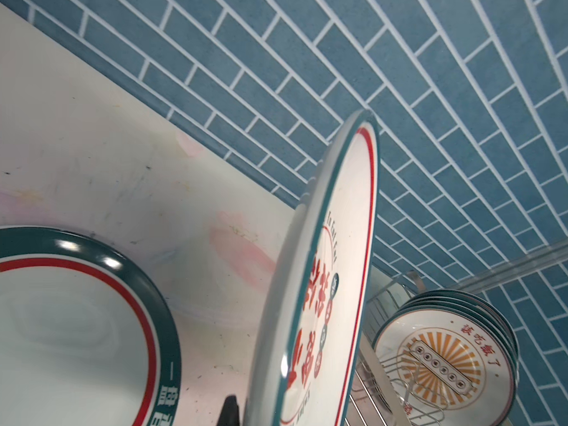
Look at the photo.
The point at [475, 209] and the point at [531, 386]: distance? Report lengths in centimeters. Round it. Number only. 41
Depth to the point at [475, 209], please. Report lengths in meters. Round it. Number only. 0.69
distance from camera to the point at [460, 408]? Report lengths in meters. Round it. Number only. 0.40
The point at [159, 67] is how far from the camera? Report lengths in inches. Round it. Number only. 17
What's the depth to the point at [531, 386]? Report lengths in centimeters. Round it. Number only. 69
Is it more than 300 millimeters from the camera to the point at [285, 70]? yes
